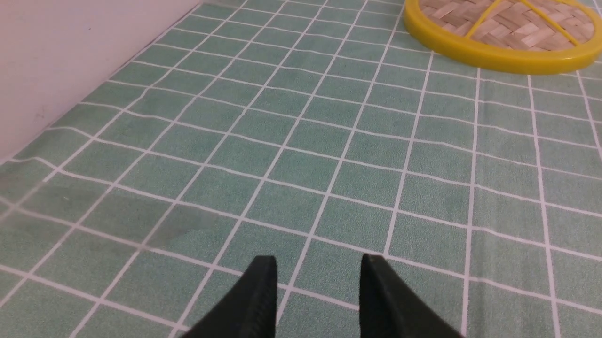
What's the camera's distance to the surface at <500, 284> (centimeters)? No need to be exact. Estimated at 26 centimeters.
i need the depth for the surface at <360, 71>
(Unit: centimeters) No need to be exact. I'd estimate 45 centimeters.
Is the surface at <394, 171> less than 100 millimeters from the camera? Nope
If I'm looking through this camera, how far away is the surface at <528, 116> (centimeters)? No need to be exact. The camera is 39 centimeters from the surface at <528, 116>.
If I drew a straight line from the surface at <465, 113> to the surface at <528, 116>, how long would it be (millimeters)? Straight line: 58 millimeters.
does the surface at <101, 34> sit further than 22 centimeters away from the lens Yep
